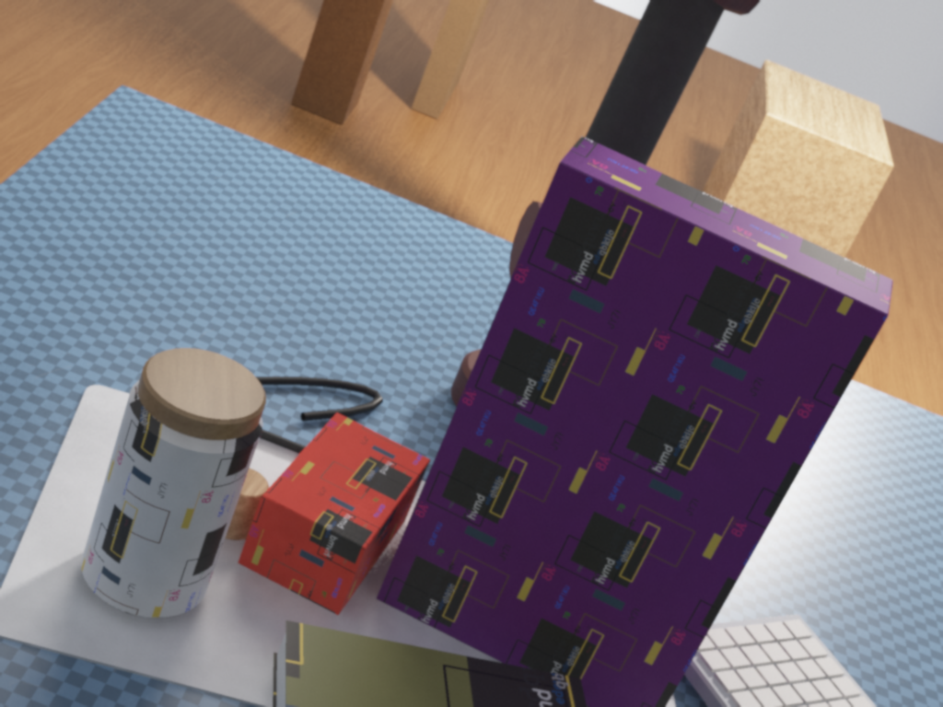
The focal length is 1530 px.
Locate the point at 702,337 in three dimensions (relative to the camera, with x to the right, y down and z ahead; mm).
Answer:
(129, -9, 853)

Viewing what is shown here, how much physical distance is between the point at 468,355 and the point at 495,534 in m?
0.31

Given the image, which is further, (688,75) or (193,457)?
(688,75)

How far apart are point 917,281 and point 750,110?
71.5cm

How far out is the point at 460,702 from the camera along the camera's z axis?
2.943 feet

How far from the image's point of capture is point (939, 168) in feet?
16.69

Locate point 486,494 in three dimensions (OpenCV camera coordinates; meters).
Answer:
(0.009, 0.087, 0.935)

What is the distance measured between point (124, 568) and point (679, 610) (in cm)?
33.1

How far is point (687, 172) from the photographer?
13.766ft

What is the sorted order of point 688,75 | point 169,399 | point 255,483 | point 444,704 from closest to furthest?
point 169,399, point 444,704, point 255,483, point 688,75

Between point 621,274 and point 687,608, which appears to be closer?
point 621,274

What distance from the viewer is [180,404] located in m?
0.83

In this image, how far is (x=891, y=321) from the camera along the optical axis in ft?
12.49

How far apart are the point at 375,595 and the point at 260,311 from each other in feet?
1.10

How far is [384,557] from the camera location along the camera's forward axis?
3.386 feet

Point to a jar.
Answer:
[173, 481]

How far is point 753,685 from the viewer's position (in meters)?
1.03

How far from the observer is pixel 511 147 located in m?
3.89
